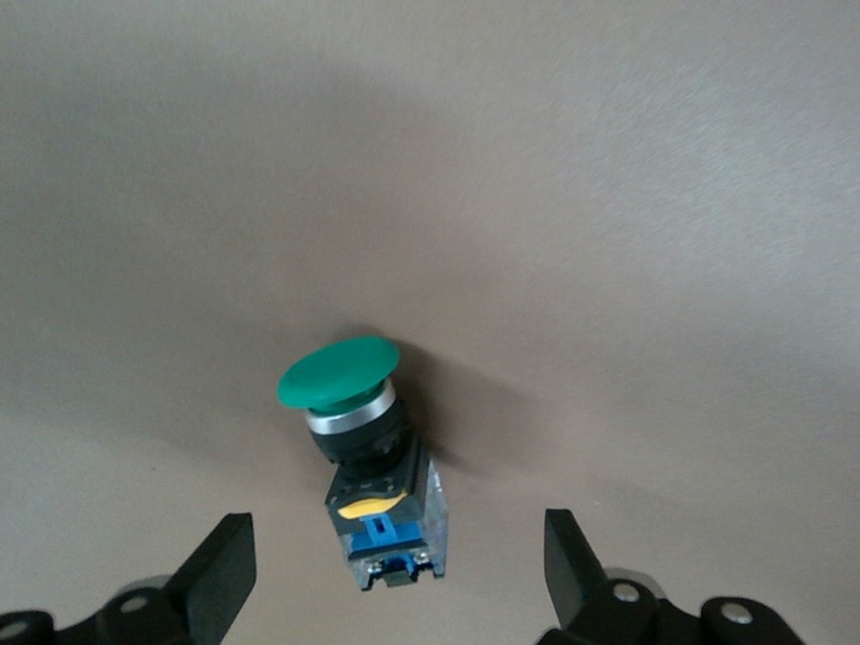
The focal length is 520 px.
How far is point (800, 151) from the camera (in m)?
0.15
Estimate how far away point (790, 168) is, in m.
0.15
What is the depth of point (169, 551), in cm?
21.5
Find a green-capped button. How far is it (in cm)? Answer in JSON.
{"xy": [336, 379], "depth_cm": 15.4}
